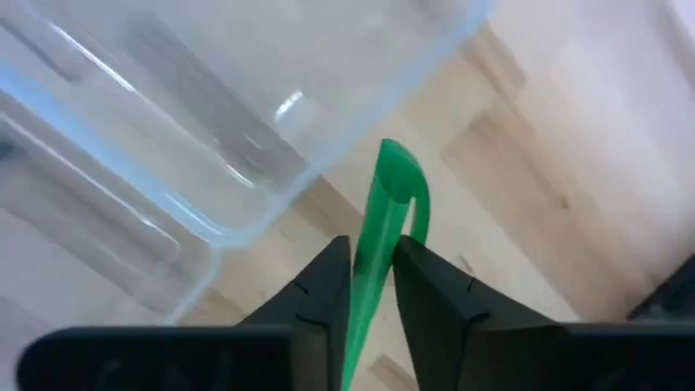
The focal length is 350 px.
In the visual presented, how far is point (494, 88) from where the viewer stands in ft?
0.54

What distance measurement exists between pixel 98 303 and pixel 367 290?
130mm

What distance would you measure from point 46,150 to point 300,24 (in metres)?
0.12

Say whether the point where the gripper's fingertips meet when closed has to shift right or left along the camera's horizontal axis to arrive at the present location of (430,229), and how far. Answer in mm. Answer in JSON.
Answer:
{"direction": "right", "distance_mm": 31}

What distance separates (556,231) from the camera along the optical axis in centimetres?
18.4

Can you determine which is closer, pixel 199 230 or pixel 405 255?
pixel 405 255

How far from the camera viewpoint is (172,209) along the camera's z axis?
0.15 metres

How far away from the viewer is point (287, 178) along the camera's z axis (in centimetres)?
15.9

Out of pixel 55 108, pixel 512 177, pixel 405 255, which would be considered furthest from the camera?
pixel 512 177

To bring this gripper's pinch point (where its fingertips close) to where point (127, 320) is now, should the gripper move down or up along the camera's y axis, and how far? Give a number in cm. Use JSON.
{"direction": "down", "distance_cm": 4.0}

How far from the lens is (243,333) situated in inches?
1.33

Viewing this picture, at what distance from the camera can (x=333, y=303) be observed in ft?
0.21

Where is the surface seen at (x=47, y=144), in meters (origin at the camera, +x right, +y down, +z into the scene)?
(-0.122, -0.020, 0.143)

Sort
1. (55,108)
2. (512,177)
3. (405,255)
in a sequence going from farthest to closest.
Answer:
1. (512,177)
2. (55,108)
3. (405,255)

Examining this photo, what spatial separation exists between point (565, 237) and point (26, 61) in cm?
25.6

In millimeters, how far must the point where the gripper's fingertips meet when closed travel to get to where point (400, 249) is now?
12

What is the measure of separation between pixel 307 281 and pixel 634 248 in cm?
20.5

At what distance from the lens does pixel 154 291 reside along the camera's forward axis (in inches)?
6.30

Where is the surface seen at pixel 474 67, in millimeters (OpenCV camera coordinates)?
(59, -58, 161)

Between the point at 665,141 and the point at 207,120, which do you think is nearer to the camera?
the point at 207,120

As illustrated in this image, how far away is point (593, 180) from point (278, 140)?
160 millimetres

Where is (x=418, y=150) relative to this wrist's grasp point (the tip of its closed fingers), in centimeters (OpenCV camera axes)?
(2.4, -3.9, 5.6)

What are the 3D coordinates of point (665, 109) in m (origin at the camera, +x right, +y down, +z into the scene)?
(0.164, -0.044, 0.178)

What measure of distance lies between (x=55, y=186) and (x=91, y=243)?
0.091ft

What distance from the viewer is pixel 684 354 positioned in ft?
0.12

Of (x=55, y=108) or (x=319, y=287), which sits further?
(x=55, y=108)

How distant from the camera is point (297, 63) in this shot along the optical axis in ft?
0.49
